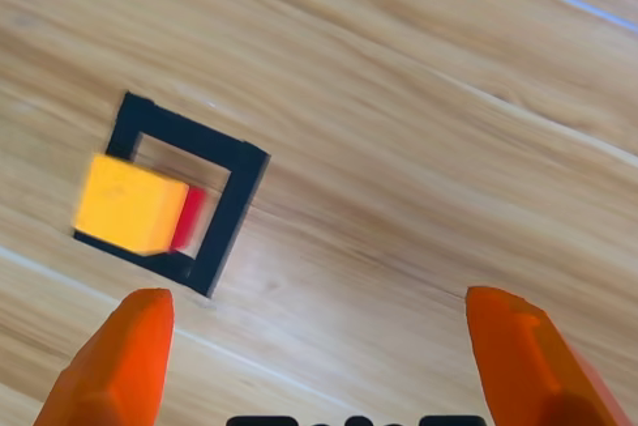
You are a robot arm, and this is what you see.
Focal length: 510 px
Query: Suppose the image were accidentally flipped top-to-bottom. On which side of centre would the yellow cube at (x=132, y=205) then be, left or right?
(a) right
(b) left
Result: b
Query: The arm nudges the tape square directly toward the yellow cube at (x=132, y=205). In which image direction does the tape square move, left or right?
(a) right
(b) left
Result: b
